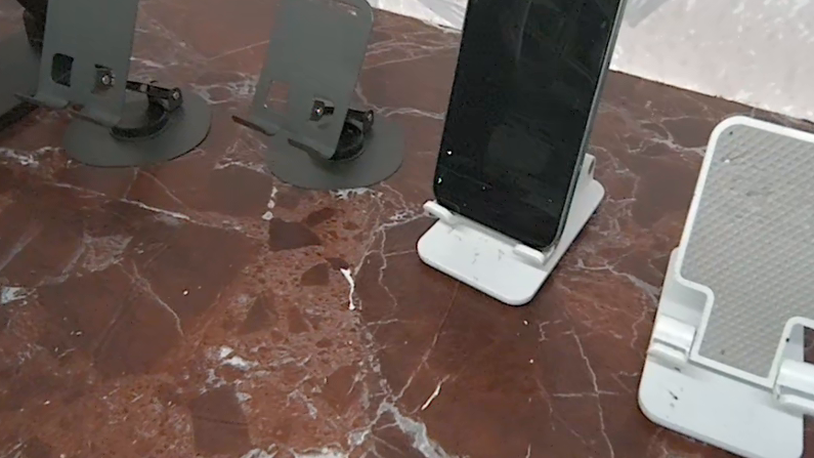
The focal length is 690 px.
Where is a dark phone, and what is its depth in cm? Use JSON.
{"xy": [534, 75], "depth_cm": 31.3}
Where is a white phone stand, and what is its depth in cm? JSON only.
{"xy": [502, 262], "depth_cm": 34.8}
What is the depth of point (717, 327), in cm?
28.6
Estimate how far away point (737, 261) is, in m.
0.279
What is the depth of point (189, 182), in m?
0.393
